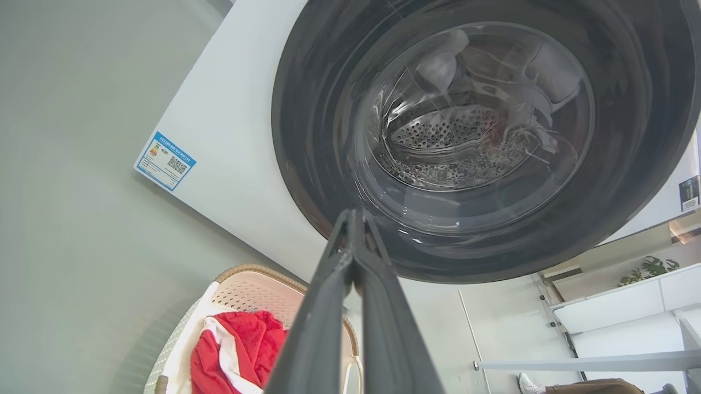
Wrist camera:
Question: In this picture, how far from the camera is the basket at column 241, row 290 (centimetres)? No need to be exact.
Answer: The basket at column 241, row 290 sits about 43 centimetres away.

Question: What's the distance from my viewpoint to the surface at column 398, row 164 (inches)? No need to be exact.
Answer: That's 16 inches.

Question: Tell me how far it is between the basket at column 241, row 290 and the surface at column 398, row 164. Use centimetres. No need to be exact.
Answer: ~32 centimetres

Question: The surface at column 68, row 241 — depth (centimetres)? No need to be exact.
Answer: I'd estimate 36 centimetres.

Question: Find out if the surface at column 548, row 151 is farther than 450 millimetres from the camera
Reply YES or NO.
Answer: NO

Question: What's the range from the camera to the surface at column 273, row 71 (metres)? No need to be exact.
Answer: About 0.29 metres from the camera.

